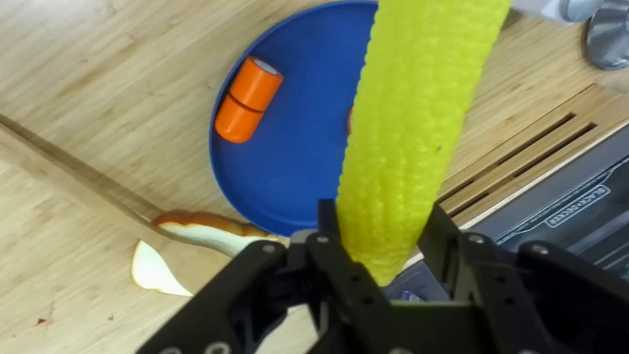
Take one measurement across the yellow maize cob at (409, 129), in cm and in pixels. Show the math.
Physical span ~ 4.1 cm
Edges: (352, 107), (455, 147)
Span in pixels = sqrt((455 - 352)**2 + (147 - 107)**2) = 110 px
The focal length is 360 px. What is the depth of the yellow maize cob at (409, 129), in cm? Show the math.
Depth = focal length * physical span / span in pixels = 360 * 4.1 / 110 = 13.4 cm
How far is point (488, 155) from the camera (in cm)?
43.5
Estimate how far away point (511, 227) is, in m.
0.37
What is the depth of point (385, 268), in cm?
15.5
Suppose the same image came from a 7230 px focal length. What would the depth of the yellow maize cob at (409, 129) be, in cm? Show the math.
Depth = focal length * physical span / span in pixels = 7230 * 4.1 / 110 = 269.5 cm
